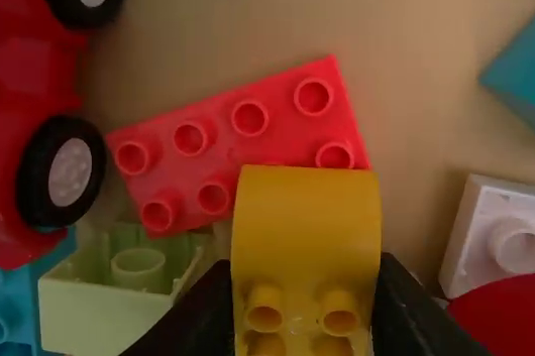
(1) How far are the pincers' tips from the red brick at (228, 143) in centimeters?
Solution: 3.8 cm.
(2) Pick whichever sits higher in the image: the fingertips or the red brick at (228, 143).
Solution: The red brick at (228, 143).
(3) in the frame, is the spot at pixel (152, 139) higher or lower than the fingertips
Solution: Higher.
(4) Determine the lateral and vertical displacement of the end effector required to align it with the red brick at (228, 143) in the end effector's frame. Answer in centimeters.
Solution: 1.9 cm left and 2.7 cm up.
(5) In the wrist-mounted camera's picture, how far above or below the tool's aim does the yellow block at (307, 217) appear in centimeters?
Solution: 2.0 cm up.
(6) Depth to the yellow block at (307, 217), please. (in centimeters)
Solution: 8.4 cm.
